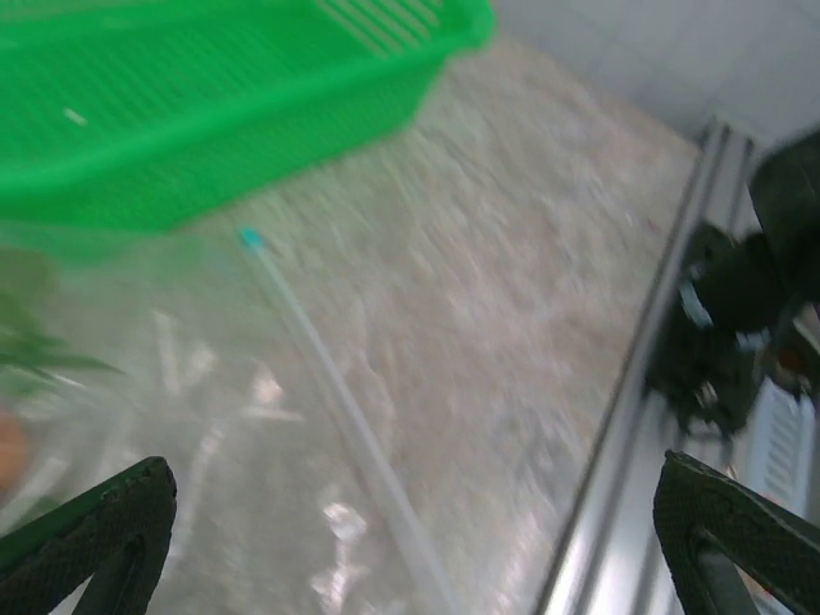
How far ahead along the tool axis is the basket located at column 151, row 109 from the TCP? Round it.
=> Around 30 centimeters to go.
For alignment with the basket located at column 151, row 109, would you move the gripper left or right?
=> left
